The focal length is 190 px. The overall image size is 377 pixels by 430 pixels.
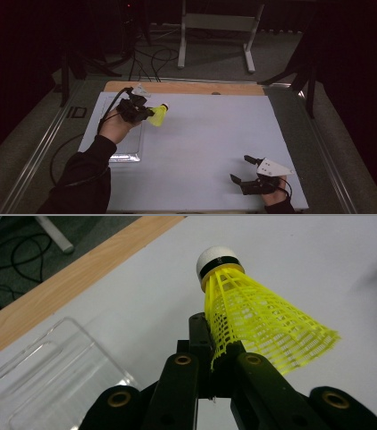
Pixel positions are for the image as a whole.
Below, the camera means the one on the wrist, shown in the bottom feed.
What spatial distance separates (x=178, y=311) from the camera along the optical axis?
0.307 metres

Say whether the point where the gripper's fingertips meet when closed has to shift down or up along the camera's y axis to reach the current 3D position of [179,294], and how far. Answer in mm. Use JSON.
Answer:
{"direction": "up", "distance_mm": 56}

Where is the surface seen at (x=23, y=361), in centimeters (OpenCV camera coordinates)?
(-24.3, 5.7, 28.2)

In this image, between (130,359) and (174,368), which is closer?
(174,368)

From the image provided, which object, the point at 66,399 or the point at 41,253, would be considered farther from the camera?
the point at 41,253

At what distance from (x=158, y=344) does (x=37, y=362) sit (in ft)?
0.587

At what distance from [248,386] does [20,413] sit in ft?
1.055

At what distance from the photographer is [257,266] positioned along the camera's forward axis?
0.338m

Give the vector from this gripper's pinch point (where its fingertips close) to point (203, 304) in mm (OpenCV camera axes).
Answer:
(14, -37, 197)

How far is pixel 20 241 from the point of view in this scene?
132.8 centimetres

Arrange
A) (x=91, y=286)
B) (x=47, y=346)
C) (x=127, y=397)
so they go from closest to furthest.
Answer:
(x=127, y=397), (x=47, y=346), (x=91, y=286)

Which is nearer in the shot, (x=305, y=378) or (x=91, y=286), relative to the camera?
(x=305, y=378)

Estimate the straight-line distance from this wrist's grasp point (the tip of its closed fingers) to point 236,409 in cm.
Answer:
4.7

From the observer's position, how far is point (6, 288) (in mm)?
1182

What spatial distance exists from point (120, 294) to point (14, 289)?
4.226 feet

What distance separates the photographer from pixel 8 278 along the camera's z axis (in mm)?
1207

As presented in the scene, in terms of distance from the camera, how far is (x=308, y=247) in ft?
1.150

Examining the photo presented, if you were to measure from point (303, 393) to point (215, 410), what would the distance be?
118 millimetres

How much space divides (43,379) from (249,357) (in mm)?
307

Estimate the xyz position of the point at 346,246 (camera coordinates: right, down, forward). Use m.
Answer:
(0.287, -0.140, 0.348)

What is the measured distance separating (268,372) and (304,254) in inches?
14.12

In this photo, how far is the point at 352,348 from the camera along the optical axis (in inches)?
10.72

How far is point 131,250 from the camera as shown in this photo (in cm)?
39.1

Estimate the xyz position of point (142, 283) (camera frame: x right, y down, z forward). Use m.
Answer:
(-0.079, -0.068, 0.331)

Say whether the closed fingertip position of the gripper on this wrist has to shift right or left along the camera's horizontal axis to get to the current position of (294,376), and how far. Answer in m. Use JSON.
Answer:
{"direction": "right", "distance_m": 0.134}

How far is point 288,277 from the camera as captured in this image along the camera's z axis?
325 millimetres

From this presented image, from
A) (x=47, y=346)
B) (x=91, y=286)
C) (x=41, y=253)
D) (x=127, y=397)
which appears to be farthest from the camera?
(x=41, y=253)
